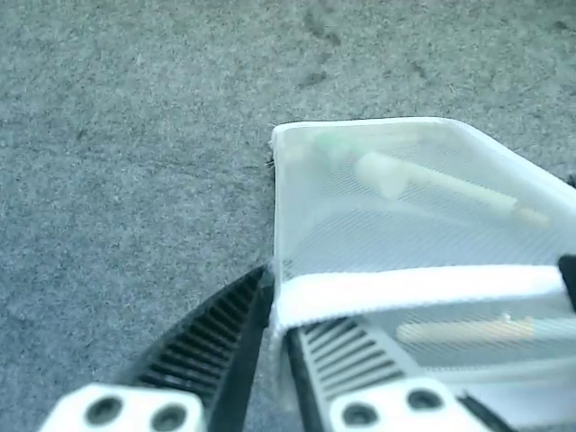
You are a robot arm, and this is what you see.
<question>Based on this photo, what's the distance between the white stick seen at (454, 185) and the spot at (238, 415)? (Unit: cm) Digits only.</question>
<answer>19.4</answer>
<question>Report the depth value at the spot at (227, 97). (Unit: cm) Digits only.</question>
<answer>27.5</answer>
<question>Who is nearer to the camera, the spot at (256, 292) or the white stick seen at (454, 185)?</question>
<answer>spot at (256, 292)</answer>
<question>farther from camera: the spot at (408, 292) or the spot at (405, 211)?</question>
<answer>spot at (405, 211)</answer>
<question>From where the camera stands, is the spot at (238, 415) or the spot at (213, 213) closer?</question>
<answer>spot at (238, 415)</answer>
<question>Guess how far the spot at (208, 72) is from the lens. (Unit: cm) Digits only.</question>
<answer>27.8</answer>
